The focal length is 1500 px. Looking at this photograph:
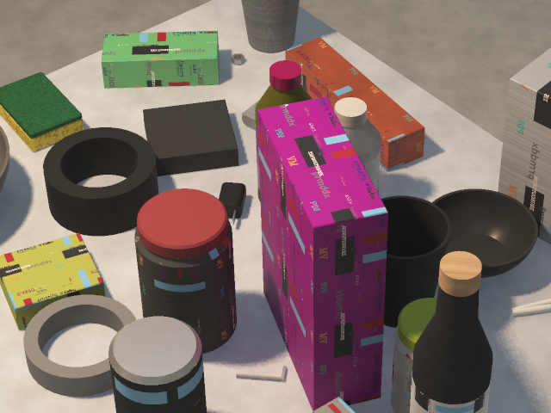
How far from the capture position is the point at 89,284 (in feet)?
4.447

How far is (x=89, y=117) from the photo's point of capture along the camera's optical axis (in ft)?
5.206

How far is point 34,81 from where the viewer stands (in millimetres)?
1596

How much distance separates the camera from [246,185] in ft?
4.916

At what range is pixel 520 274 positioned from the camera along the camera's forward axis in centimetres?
139.5

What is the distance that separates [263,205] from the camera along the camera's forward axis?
129.7cm

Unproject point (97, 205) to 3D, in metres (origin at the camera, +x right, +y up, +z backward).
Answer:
(-0.169, 0.001, -1.419)

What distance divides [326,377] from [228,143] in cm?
34.9

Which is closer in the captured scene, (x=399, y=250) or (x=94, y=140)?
(x=399, y=250)

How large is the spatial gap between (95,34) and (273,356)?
1721mm

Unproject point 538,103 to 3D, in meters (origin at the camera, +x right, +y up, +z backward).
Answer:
(0.236, 0.092, -1.340)

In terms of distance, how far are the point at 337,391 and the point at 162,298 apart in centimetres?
16.8

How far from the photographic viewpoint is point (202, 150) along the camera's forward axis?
1.504m

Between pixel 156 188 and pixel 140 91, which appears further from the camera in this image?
pixel 140 91

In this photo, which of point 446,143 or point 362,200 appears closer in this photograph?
point 362,200

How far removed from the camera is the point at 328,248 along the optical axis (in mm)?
1149

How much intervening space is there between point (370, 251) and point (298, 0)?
0.544m
